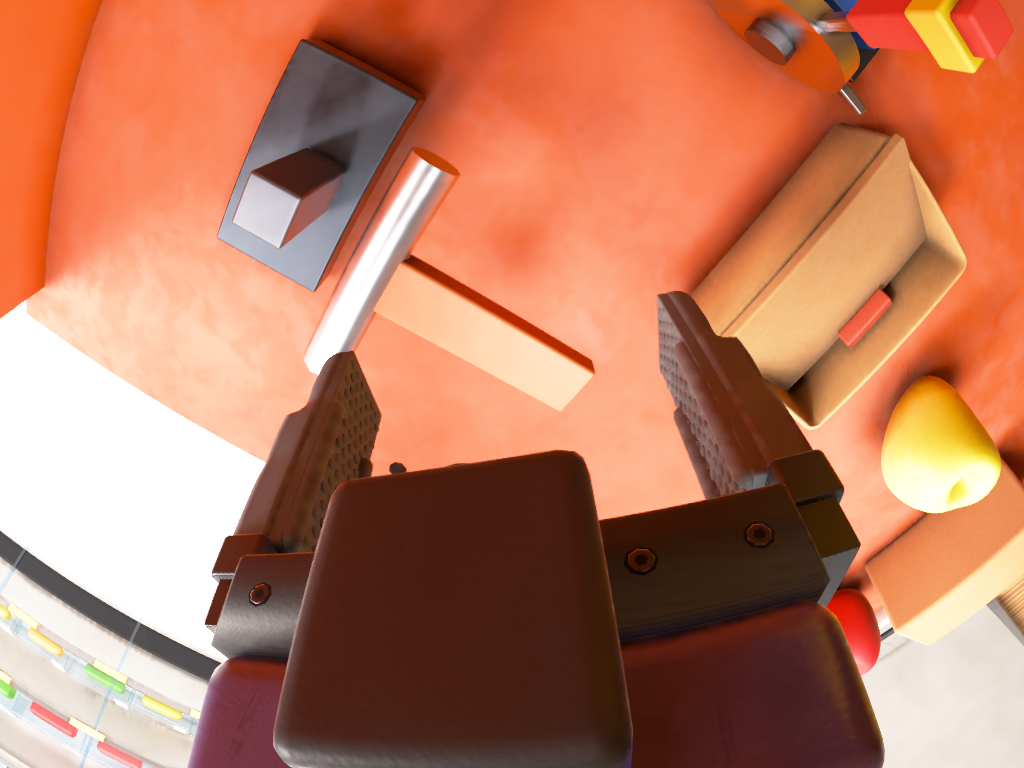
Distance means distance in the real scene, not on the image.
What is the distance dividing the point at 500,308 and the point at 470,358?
28 mm

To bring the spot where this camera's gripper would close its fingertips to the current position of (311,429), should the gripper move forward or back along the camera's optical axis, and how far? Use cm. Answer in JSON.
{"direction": "back", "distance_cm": 3.4}

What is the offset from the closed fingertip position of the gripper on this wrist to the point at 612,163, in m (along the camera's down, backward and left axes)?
(-0.128, -0.127, -0.063)

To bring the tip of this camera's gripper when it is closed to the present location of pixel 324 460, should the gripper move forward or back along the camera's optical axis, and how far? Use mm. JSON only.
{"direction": "back", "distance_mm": 42}

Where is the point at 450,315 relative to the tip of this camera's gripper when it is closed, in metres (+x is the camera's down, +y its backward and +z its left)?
(-0.023, -0.072, 0.028)

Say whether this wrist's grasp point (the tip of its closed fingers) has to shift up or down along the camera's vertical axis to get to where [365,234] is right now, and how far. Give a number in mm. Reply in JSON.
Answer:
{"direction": "up", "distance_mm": 57}

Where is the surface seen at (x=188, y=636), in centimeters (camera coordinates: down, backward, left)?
(160.2, -244.8, 205.2)

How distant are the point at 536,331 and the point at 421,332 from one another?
0.182ft

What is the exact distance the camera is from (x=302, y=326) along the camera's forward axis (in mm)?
352

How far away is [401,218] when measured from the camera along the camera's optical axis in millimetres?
198

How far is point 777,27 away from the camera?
184mm

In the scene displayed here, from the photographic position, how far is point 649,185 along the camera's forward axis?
11.50 inches

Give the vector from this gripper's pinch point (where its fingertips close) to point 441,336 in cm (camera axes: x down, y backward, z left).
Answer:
(-1.4, -7.8, 3.3)

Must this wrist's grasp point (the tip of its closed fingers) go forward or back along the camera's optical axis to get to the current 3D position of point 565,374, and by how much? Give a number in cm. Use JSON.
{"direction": "forward", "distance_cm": 9.2}

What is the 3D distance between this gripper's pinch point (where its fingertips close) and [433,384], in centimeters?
23.0

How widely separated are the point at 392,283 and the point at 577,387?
0.105 meters

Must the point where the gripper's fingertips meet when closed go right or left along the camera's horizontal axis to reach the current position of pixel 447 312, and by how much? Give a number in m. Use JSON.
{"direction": "left", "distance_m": 0.029}

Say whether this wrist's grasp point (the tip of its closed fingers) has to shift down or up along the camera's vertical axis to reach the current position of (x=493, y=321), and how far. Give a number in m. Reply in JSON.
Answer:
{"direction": "up", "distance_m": 0.021}

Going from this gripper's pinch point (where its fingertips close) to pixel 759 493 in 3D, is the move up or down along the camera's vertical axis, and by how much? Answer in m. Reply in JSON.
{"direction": "down", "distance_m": 0.025}

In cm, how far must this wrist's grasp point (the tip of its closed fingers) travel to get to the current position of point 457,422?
24.9
